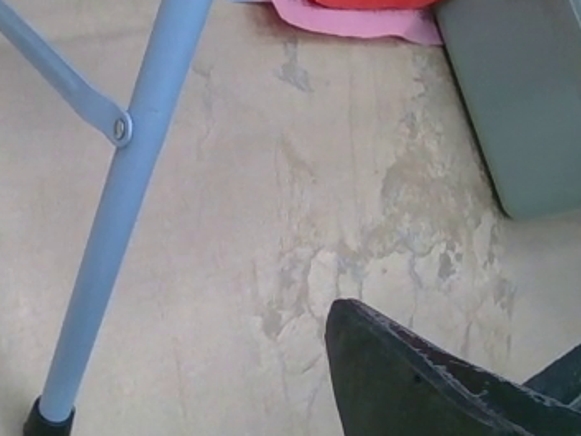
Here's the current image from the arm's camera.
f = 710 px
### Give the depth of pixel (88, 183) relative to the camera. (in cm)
34.2 cm

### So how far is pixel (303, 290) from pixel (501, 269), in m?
0.205 m

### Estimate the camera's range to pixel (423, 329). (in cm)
48.4 cm

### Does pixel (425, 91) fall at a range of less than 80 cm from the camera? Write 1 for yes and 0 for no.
1

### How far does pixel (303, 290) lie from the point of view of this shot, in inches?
16.6 in

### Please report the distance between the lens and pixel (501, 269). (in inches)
22.3 in

